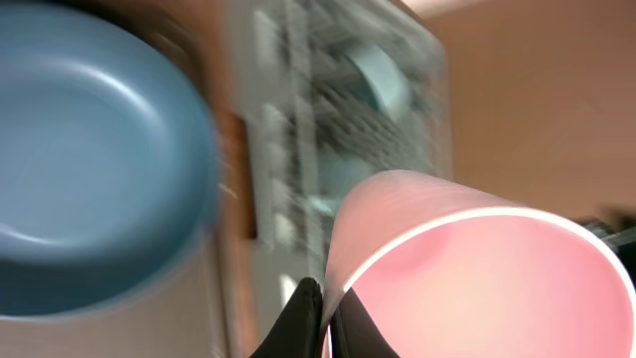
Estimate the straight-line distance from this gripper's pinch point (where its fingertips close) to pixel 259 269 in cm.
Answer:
30.1

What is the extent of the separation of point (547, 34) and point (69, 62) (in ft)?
2.801

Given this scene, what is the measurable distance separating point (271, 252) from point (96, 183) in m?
0.183

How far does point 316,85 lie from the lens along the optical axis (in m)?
0.485

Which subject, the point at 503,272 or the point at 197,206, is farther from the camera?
the point at 197,206

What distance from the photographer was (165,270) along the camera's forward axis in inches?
10.09

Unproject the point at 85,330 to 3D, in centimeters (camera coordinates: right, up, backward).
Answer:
(-18.8, -12.1, -25.6)

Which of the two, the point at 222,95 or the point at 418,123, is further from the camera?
the point at 418,123

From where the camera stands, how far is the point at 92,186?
25.8 centimetres

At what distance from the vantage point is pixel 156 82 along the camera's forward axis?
26.9cm

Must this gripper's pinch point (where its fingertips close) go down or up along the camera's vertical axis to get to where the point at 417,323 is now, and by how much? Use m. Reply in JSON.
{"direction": "down", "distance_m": 0.022}

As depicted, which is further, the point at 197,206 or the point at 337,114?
the point at 337,114

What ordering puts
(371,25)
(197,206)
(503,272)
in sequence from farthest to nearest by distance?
1. (371,25)
2. (197,206)
3. (503,272)

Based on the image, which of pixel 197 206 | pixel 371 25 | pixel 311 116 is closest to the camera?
pixel 197 206

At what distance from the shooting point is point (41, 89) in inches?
9.13

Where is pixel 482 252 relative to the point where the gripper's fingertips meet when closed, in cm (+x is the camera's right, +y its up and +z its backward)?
(6.1, 0.7, -2.3)

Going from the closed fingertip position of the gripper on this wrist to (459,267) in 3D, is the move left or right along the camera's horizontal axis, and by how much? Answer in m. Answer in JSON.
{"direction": "right", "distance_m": 0.055}

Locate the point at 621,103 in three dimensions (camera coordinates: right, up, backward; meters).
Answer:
(0.606, 0.152, -0.643)

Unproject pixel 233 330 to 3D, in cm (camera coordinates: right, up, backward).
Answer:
(-9.8, -17.0, -36.2)

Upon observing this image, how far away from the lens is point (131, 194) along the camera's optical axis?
28.2cm

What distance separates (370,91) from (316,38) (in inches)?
4.35

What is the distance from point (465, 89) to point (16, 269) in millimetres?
864

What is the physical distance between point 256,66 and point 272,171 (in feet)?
0.372

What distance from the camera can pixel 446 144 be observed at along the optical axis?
84.2 cm

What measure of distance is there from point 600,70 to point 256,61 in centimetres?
72.0

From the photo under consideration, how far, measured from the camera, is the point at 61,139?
0.241 meters

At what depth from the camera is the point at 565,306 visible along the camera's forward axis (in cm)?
9.6
